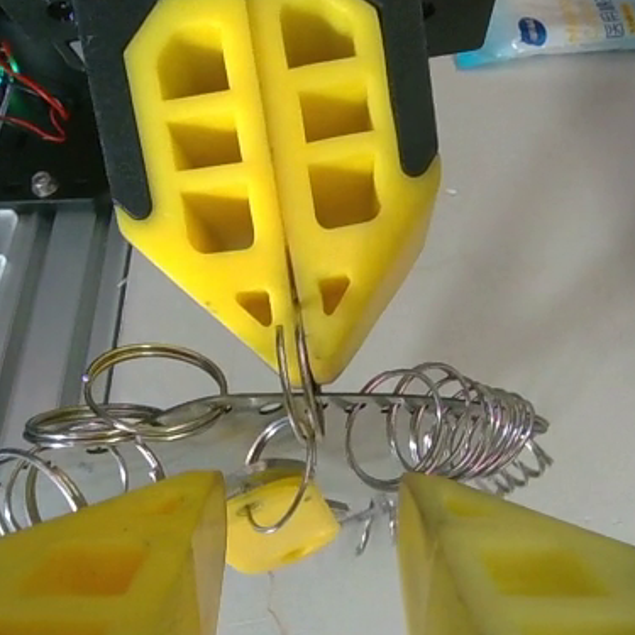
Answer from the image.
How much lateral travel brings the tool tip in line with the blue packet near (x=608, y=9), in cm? right 18.0 cm
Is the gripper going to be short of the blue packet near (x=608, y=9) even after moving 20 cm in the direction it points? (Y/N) Y
